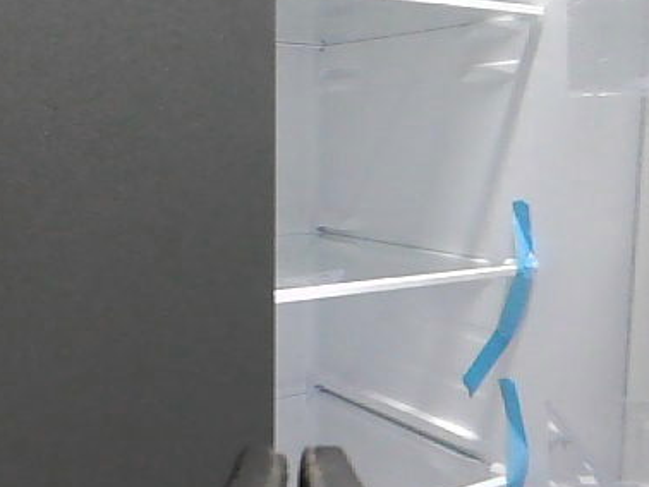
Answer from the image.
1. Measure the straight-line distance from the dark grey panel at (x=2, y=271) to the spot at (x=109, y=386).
7.9 centimetres
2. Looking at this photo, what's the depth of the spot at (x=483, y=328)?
77.8 centimetres
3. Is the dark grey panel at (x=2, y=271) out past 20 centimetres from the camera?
yes
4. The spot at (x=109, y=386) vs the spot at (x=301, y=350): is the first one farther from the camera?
no
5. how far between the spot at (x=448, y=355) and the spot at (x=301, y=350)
21.9 centimetres
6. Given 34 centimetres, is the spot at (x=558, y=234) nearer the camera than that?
no
